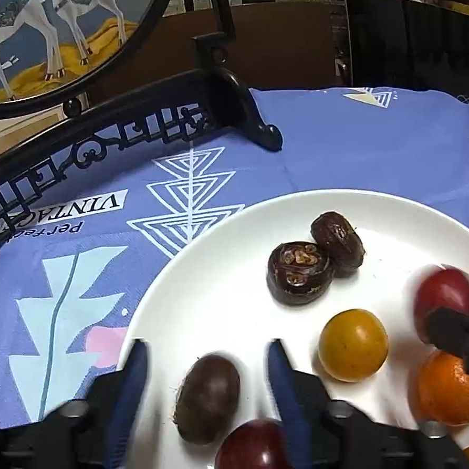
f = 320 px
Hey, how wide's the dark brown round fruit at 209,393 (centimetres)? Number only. 2.6
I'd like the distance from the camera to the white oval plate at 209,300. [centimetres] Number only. 19.4
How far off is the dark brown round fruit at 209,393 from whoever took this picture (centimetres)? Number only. 13.0
